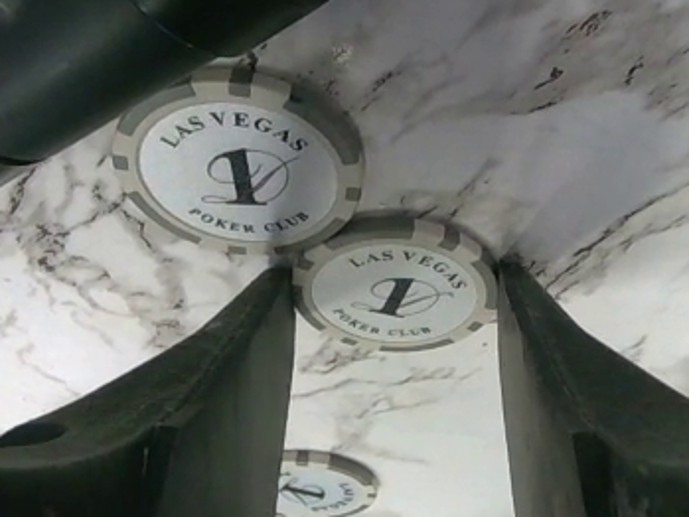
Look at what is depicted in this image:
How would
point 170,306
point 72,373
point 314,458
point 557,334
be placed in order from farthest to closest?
1. point 314,458
2. point 72,373
3. point 170,306
4. point 557,334

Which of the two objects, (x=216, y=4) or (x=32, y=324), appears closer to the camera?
(x=216, y=4)

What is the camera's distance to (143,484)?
0.225 ft

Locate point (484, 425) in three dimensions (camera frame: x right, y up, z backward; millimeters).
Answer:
(35, -41, -196)

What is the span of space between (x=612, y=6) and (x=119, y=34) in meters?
0.06

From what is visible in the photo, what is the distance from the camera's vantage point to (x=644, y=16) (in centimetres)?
10.0

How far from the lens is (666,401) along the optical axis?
3.18 inches

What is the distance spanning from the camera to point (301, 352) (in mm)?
175

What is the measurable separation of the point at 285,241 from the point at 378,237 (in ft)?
0.06

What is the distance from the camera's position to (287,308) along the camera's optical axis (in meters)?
0.13

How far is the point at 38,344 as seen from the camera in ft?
0.59

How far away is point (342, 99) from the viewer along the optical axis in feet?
0.38

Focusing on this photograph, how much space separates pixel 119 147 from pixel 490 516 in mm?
171

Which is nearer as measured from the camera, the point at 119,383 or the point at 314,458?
the point at 119,383

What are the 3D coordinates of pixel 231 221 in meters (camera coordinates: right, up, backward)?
(-0.019, 0.007, -0.140)

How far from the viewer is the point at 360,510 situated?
0.24 meters

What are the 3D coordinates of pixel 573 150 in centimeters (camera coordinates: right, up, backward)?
(3.7, 1.7, -12.0)

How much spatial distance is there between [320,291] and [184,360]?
2.12 inches

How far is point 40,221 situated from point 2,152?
0.165ft

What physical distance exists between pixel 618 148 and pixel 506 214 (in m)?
0.02

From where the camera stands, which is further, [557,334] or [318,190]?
[318,190]

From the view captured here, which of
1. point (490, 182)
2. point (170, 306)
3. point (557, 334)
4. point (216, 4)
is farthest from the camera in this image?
point (170, 306)

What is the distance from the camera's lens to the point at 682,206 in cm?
12.8
